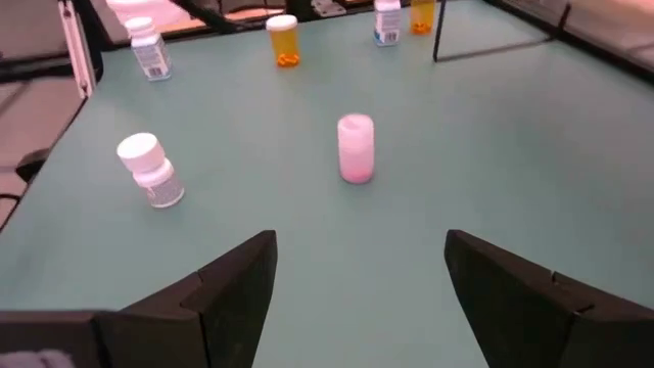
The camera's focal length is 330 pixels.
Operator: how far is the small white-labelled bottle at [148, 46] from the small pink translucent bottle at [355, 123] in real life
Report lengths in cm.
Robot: approx 38.0 centimeters
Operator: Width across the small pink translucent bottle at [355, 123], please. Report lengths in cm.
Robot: I'd say 3.1 centimeters.
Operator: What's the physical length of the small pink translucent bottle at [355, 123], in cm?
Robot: Around 6.6 centimeters long.
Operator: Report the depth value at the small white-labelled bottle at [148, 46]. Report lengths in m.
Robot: The depth is 0.486 meters.
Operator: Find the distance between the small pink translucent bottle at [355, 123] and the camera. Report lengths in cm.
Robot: Around 29.1 centimeters.
